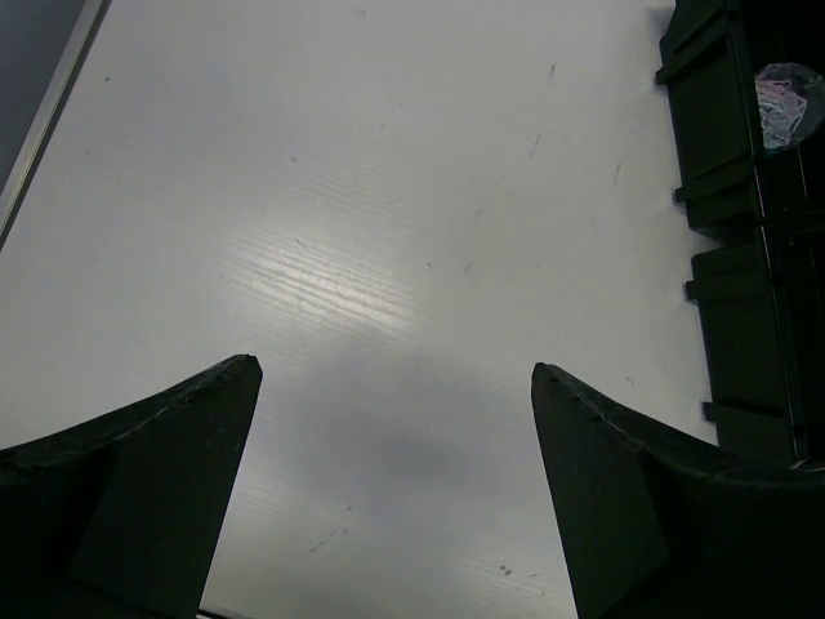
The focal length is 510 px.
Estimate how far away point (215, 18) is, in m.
0.343
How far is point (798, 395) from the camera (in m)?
0.292
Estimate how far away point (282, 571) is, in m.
0.334
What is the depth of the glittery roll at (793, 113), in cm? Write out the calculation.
True span ≈ 5.2 cm
Opposite edges: (787, 64), (798, 143)
Span in the image = √((798 - 787)² + (143 - 64)²) = 80 px
Distance = focal length · true span / span in the image = 510 · 5.2 / 80 = 33.1 cm
